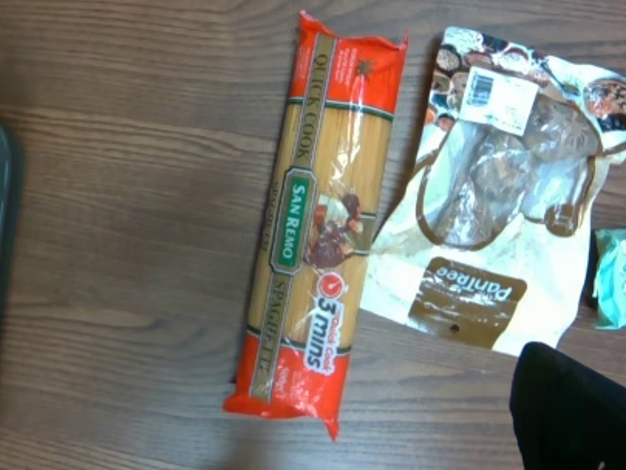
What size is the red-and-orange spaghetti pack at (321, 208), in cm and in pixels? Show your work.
Actual size ≈ 28.7 cm
Edges: (280, 418), (355, 39)
Apparent size = √((355 − 280)² + (418 − 39)²) = 386 px
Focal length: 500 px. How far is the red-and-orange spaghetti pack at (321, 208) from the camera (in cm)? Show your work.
Depth = focal length × actual size ÷ apparent size = 500 × 28.7 ÷ 386 = 37.2 cm
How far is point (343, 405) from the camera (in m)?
0.408
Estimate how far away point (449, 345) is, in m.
0.399
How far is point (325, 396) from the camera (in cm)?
37.5
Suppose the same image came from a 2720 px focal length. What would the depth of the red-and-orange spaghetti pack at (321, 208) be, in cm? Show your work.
Depth = focal length × actual size ÷ apparent size = 2720 × 28.7 ÷ 386 = 202.2 cm
